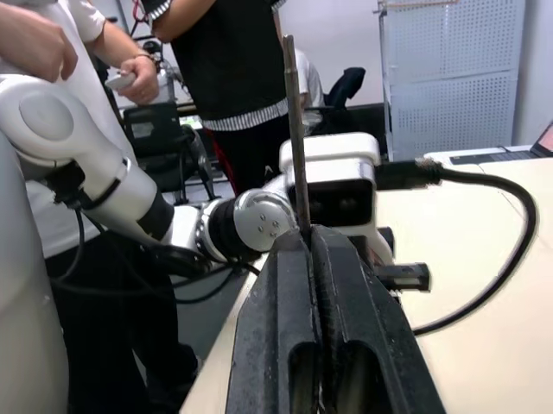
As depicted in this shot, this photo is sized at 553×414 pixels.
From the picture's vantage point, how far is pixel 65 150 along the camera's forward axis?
26.5 centimetres

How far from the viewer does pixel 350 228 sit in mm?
178

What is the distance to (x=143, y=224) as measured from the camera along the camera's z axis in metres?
0.33

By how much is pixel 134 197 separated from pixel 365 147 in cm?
23.0

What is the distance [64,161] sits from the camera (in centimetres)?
27.1

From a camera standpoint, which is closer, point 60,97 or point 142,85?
point 60,97

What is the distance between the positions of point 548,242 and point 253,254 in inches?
16.05

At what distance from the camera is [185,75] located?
1.01m

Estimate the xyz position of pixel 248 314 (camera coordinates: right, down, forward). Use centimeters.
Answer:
(-0.5, 2.1, 6.6)

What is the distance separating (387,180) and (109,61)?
85.7cm

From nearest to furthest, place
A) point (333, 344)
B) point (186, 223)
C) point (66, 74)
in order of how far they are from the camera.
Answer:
point (333, 344)
point (186, 223)
point (66, 74)

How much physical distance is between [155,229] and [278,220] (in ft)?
0.42

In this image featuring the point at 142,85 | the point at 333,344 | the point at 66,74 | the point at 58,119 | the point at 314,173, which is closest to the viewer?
the point at 333,344

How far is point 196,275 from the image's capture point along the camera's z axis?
36.0cm

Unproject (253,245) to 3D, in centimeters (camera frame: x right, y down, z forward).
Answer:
(-1.9, 3.6, 32.6)

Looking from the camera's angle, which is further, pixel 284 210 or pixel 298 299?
pixel 284 210

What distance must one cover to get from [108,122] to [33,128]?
1.548ft

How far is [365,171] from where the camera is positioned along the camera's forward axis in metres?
0.17

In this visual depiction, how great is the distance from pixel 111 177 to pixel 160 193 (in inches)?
2.47

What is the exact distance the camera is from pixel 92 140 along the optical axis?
0.28 meters

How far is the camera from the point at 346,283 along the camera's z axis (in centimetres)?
6.8

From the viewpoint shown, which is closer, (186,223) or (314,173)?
(314,173)

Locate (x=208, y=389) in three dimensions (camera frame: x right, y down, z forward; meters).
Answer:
(-0.062, 0.174, 0.323)
